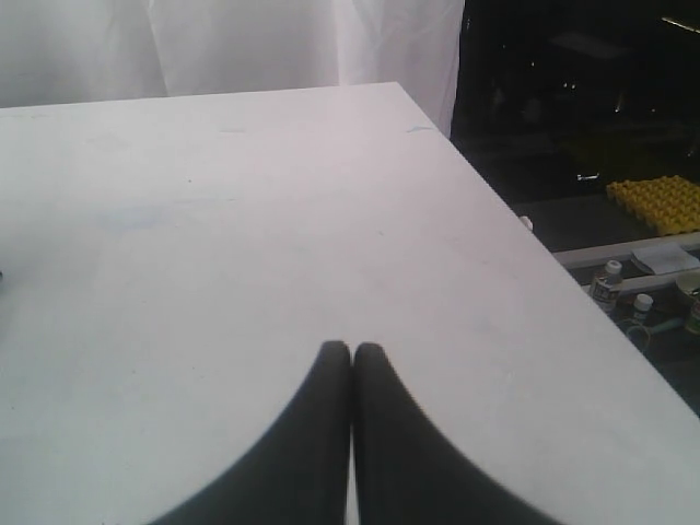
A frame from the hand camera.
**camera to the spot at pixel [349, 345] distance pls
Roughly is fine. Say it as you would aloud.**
Thirty-five centimetres.

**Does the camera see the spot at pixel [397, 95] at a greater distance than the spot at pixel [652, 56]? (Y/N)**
N.

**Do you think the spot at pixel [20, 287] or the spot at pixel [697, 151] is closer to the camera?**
The spot at pixel [20, 287].

